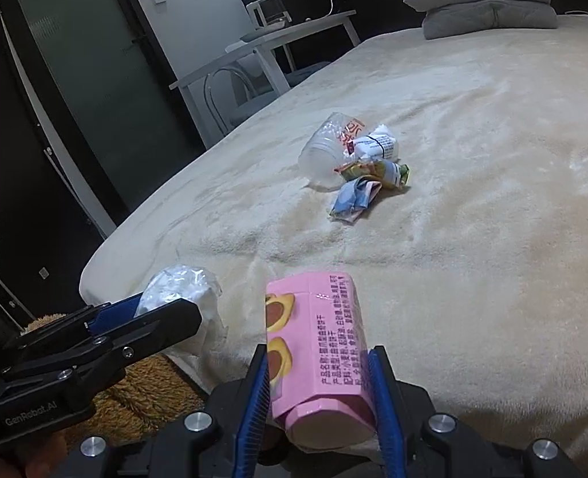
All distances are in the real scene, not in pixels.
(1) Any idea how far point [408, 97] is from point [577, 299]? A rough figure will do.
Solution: 501 mm
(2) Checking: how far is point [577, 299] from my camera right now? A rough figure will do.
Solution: 177 mm
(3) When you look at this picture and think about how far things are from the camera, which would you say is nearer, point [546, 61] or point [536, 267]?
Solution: Point [536, 267]
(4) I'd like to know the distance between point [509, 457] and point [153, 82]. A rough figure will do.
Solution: 1878 mm
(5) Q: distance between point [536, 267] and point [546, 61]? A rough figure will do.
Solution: 653 mm
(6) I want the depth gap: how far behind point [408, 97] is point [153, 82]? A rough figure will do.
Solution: 969 mm
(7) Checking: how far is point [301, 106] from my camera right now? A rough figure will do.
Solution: 832 mm
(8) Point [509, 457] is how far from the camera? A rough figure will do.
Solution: 56 mm
